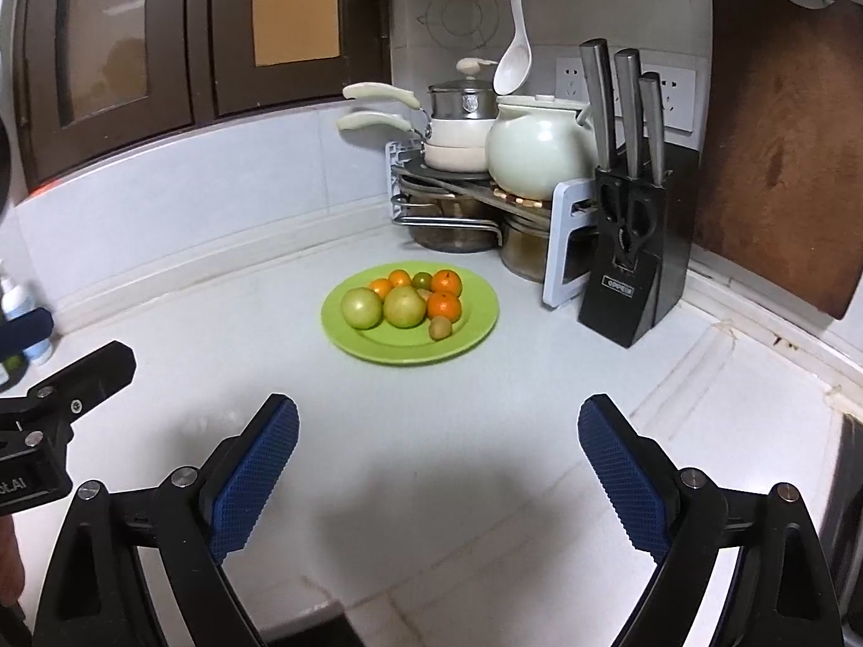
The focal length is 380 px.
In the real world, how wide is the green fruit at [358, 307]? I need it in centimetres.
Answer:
4.9
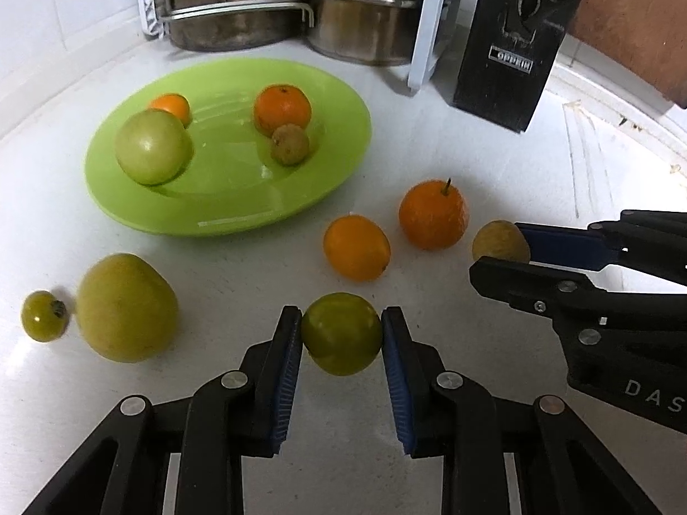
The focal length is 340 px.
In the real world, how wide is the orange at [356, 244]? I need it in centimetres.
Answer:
3.5
